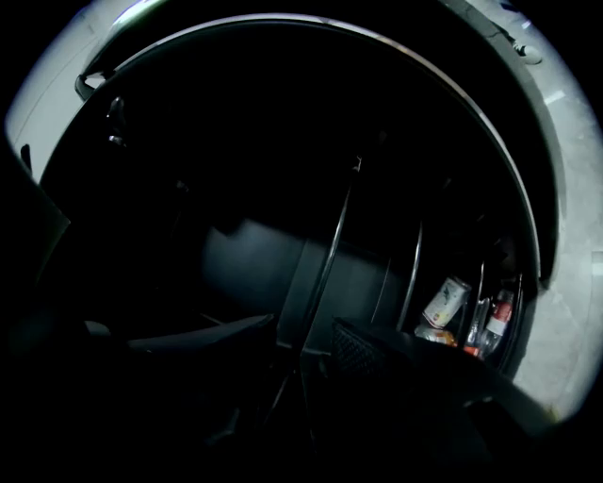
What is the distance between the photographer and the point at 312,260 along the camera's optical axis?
0.310 metres

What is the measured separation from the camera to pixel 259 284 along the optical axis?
0.986 feet

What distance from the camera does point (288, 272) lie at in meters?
0.306

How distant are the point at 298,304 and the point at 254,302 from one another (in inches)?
3.80

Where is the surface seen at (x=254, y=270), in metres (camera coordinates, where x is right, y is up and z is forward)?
(-0.104, -0.058, 0.304)

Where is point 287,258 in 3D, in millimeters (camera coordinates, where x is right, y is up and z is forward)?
(-30, -32, 310)

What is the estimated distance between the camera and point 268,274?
0.998ft

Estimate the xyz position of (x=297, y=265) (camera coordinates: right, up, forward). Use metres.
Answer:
(-0.010, -0.047, 0.308)

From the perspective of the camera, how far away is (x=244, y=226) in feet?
1.026

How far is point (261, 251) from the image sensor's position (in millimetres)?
309

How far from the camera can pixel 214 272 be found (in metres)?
0.298

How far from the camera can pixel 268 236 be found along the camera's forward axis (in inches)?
12.34

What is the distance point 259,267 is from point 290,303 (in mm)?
104

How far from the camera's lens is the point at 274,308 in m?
0.295
